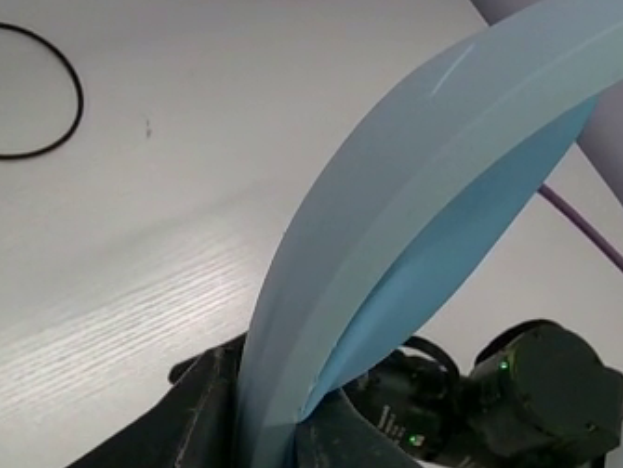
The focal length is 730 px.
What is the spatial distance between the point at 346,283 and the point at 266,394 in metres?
0.020

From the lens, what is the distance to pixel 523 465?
403 millimetres

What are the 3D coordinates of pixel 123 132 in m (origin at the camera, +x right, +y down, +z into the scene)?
(-0.160, -0.086, 0.623)

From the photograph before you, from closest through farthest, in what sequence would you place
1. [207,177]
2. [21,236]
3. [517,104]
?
[517,104], [21,236], [207,177]

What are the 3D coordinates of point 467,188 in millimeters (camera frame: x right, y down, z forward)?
(24, -7, 112)

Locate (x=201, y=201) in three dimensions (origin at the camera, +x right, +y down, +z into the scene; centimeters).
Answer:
(-9.4, -2.7, 62.1)

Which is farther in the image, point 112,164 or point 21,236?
point 112,164

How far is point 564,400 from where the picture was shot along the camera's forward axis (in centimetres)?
35.6

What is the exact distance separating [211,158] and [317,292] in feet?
1.822

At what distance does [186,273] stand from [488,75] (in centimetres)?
50.3

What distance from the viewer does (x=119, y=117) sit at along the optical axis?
2.061 ft

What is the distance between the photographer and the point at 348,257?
0.325 feet

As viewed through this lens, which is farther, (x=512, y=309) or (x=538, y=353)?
(x=512, y=309)

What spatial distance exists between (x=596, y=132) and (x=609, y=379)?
20.85 inches

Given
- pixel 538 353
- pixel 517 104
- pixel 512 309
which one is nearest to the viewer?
pixel 517 104

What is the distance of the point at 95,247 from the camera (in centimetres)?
56.6

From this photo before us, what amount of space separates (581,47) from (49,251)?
51.4cm

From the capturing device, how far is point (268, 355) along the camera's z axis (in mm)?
105

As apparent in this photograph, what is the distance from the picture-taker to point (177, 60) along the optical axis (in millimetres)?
680

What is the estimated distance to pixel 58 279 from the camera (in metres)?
0.544

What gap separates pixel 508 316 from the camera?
0.690m

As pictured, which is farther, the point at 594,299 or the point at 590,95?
the point at 594,299

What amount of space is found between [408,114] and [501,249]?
0.640m
